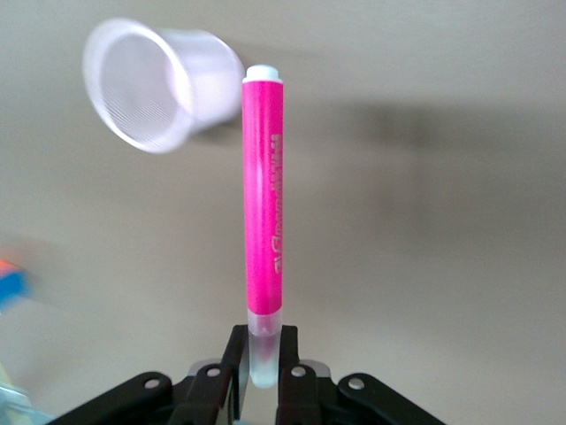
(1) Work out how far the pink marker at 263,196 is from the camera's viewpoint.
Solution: About 12.4cm.
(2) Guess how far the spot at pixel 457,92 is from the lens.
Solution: 27.0cm.
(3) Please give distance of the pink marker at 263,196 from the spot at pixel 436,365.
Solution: Approximately 37.0cm.
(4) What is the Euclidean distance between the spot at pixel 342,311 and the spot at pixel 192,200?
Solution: Estimated: 22.2cm.
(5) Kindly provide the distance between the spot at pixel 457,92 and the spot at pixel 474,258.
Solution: Estimated: 15.4cm.
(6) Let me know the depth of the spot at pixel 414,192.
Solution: Looks like 31.6cm.
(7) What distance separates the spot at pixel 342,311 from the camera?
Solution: 40.5cm, roughly.
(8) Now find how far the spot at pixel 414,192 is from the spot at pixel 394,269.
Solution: Close to 8.8cm.
